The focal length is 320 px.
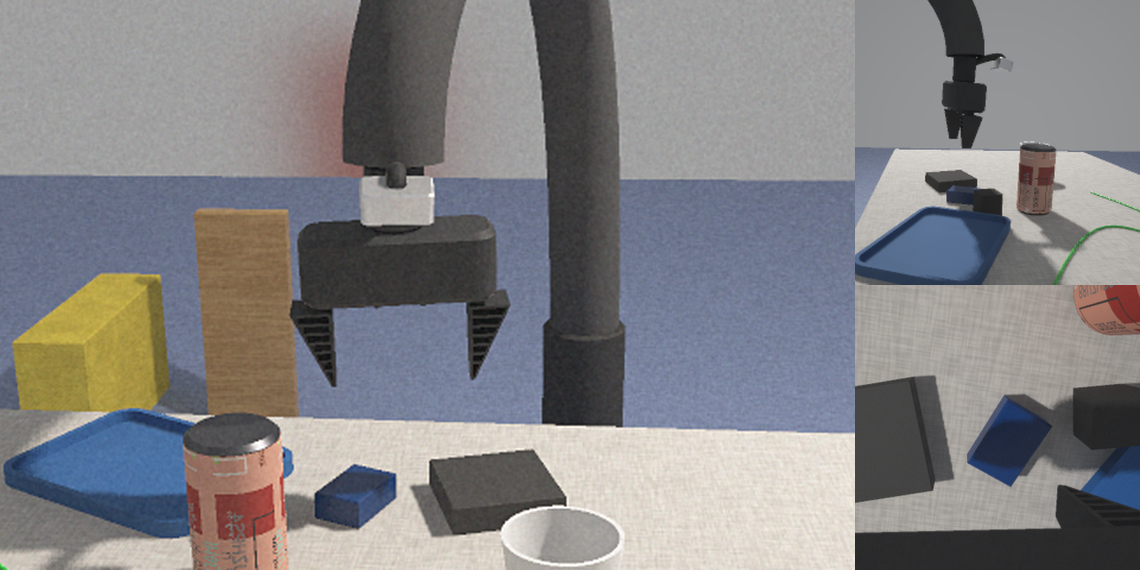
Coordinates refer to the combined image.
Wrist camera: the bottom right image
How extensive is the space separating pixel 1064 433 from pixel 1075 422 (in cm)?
1.3

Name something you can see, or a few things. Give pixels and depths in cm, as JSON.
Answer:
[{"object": "box", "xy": [866, 440], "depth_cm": 23.3}, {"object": "cube", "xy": [1111, 416], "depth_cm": 23.2}, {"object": "block", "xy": [1007, 441], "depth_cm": 24.6}]

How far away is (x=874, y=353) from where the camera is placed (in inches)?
9.45

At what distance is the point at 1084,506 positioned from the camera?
0.133 m

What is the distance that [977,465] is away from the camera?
0.814ft

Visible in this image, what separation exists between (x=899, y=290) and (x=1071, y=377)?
0.149 m

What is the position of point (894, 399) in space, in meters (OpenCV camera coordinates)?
(-0.076, -0.021, 0.228)

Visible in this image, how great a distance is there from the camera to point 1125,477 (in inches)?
11.33

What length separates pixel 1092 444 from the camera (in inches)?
9.30

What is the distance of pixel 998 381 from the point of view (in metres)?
0.257

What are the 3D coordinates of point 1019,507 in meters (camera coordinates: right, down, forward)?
(0.019, 0.072, 0.288)

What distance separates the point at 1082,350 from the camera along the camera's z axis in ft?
0.847

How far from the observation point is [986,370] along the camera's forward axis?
0.253 m

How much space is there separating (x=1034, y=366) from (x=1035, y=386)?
0.016 metres

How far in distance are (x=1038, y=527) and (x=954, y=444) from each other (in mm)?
110
